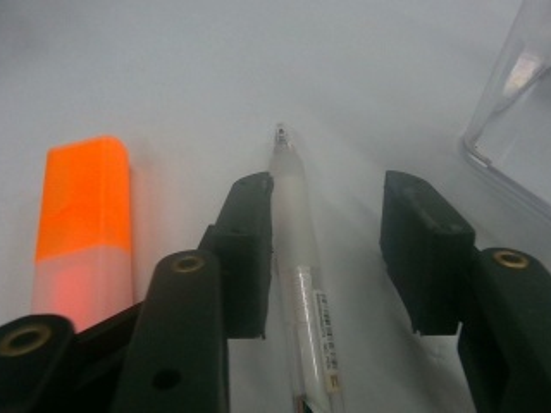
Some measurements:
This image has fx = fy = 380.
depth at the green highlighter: not found
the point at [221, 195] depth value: 12.7 centimetres
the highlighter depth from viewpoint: 10.8 centimetres
